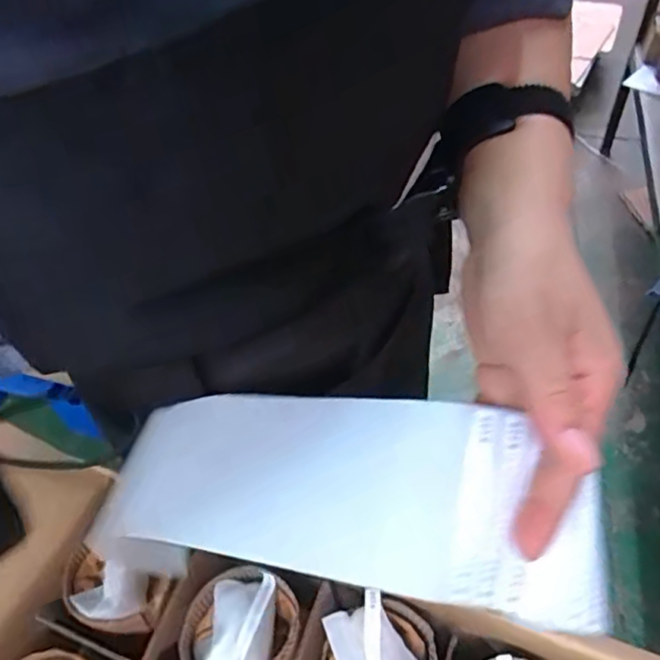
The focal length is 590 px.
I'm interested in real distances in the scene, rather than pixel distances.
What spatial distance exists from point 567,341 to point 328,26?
15.7cm

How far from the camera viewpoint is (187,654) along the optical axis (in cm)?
40.8

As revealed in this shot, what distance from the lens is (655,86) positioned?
160.6 cm

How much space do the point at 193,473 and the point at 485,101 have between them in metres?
0.242

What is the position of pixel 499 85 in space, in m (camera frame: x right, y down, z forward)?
(0.088, -0.127, 0.305)

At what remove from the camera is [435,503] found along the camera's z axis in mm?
250

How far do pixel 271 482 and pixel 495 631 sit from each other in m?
0.233

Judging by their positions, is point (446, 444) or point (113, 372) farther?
point (113, 372)

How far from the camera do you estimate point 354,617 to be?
1.312 feet

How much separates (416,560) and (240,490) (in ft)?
0.295

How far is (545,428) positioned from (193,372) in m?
0.231

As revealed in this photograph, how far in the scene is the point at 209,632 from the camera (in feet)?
1.407

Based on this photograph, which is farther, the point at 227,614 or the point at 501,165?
the point at 227,614

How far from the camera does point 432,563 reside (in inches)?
9.48

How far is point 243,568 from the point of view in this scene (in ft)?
1.440

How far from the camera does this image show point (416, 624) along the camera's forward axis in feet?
1.345

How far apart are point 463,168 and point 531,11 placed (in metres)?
0.086

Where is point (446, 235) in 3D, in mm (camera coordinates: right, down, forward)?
(116, -94, 584)

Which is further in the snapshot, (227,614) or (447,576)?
(227,614)

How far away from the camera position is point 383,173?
27.0cm

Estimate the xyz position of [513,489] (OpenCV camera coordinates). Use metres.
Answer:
(0.080, 0.070, 0.256)

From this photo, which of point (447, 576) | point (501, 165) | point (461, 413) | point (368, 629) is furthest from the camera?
point (368, 629)

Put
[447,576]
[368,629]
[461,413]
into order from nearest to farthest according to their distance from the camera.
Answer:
[447,576] < [461,413] < [368,629]
